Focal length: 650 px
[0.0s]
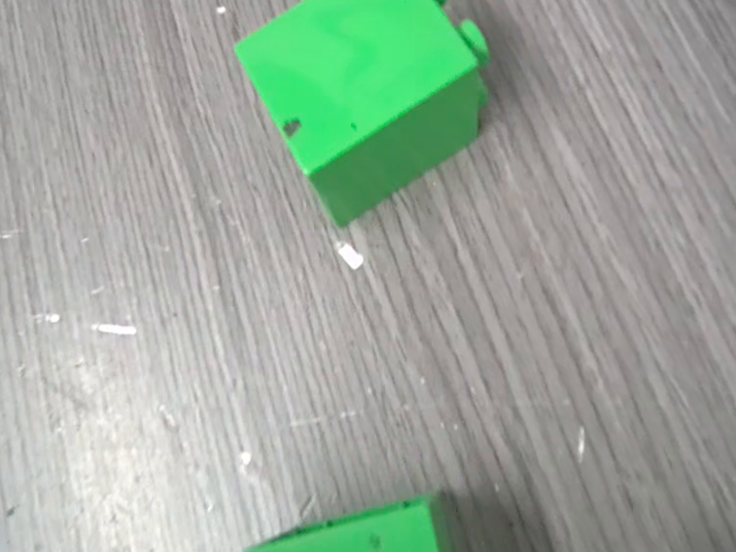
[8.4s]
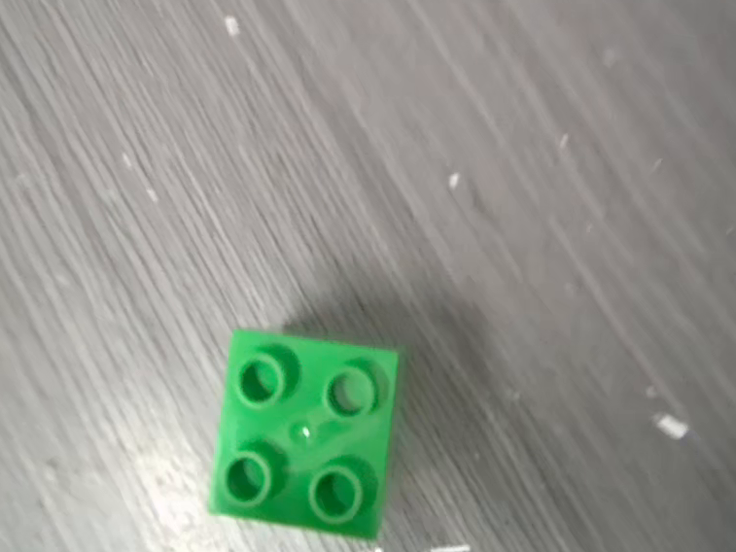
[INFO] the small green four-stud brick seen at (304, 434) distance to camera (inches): 4.7
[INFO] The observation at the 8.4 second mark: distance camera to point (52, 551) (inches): 6.4
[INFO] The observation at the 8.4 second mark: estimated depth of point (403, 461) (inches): 6.1
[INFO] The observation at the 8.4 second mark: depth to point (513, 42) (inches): 6.2
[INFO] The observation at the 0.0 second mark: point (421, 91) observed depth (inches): 4.8
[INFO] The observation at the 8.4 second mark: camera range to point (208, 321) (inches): 6.4
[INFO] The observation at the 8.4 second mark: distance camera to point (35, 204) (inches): 6.7
